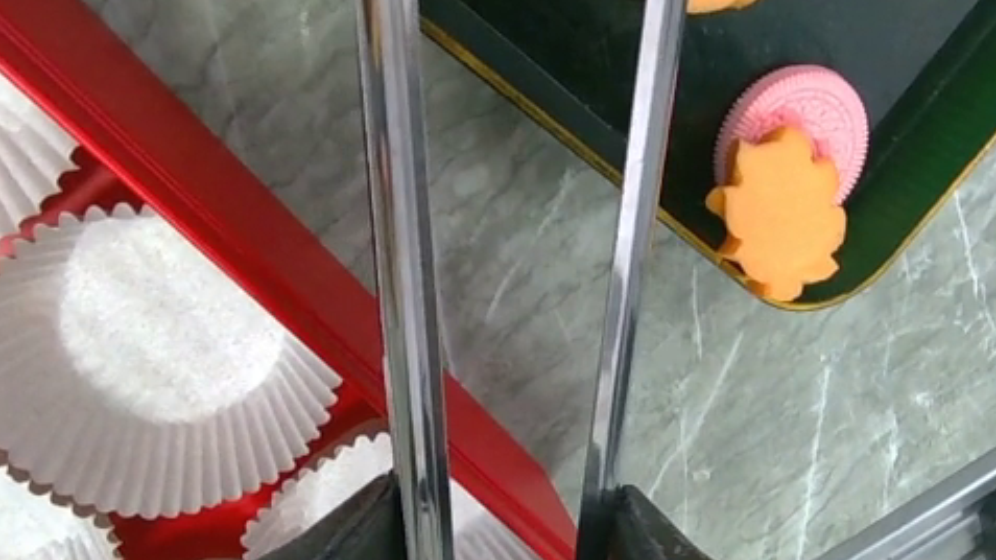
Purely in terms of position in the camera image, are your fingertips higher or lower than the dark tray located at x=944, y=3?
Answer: lower
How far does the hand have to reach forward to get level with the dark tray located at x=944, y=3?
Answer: 0.142 m
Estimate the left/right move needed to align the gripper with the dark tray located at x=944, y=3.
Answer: 0.114 m to the right
